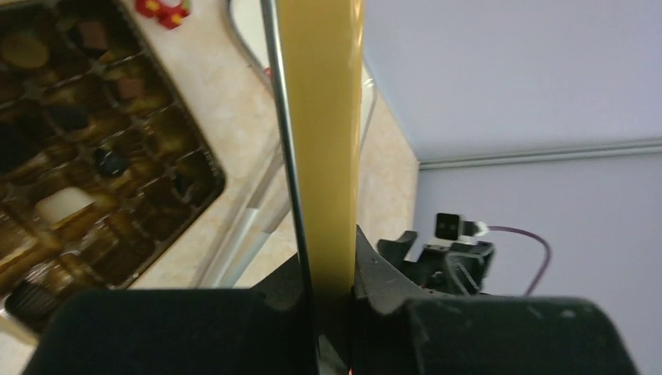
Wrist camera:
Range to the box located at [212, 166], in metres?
0.312
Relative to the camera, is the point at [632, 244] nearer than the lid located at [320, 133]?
no
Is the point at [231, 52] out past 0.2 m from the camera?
yes
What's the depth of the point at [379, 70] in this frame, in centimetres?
76.5
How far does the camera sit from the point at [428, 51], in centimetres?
69.3
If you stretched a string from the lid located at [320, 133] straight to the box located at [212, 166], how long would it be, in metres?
0.281
